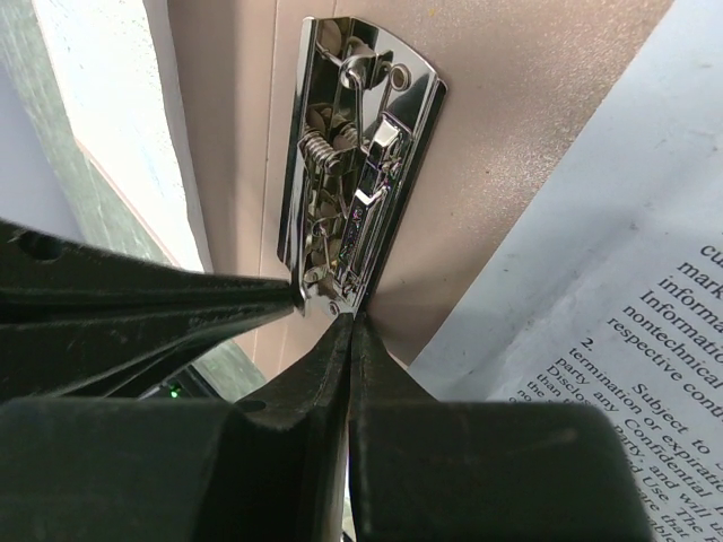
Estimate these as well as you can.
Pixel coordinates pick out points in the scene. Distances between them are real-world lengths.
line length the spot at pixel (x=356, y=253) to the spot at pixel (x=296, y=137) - 3.5 cm
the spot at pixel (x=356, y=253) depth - 12.6 cm
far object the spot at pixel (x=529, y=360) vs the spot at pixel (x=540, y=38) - The spot at pixel (x=529, y=360)
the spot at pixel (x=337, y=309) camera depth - 15.1 cm
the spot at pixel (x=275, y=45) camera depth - 11.7 cm
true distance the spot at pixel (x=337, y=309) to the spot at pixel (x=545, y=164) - 9.0 cm
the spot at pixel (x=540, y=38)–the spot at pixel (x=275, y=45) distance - 7.4 cm
